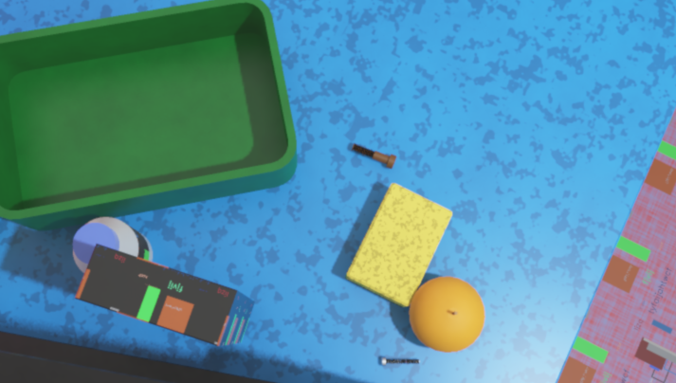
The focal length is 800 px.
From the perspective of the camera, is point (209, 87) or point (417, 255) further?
point (209, 87)

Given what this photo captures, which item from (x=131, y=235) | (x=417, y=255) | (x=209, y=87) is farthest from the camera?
(x=209, y=87)

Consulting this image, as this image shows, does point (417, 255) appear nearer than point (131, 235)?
No

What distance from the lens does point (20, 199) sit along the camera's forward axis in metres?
0.660

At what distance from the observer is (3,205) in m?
0.611

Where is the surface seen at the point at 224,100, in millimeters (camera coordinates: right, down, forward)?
(-98, -78, 688)

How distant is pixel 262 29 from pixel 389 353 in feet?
0.960

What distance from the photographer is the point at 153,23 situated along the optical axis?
641mm

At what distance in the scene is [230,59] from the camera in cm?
69.5

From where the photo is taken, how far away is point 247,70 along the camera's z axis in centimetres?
69.4

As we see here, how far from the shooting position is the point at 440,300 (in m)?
0.616

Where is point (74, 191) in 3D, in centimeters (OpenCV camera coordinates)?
(-22.1, 0.0, 66.9)

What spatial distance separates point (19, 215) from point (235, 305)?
0.673 ft

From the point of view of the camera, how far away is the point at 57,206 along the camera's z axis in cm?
60.1

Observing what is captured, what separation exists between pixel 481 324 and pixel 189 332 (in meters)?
0.249

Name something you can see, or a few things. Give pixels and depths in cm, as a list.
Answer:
- sponge (398, 246): 64.6 cm
- bolt (376, 155): 67.8 cm
- box (165, 297): 48.0 cm
- bin (132, 113): 68.3 cm

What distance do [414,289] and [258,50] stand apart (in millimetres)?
248

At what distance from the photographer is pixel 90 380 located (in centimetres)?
46.7
